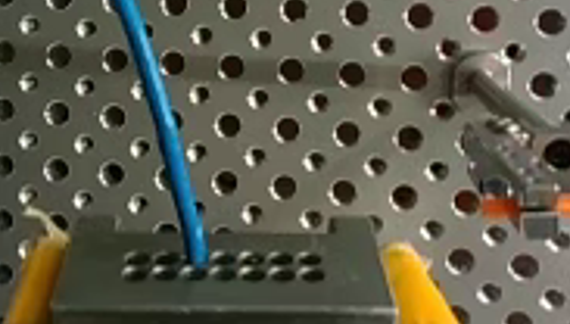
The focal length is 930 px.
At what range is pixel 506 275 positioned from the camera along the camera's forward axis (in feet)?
1.049

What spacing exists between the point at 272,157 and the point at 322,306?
20.5 cm

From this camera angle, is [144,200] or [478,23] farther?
[144,200]

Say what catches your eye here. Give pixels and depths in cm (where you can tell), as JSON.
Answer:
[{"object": "grey connector", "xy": [219, 281], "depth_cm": 11.7}, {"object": "cable", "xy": [135, 35]}]

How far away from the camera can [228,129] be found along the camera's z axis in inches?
12.71

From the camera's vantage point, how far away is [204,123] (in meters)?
0.317

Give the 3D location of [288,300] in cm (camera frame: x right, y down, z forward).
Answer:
(0.0, 1.7, 11.4)

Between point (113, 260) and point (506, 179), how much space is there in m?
0.072

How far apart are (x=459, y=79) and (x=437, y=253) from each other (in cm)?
5.9

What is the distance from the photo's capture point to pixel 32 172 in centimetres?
32.5

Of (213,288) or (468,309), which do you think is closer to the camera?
(213,288)

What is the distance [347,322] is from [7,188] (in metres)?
0.238

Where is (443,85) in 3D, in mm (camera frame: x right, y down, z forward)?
(51, -25, 308)

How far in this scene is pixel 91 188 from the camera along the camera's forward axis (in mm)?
324

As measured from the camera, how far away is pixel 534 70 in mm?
305

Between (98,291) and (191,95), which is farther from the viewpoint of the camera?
(191,95)

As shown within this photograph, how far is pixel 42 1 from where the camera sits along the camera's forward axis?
1.024 feet

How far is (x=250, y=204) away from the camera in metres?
0.321
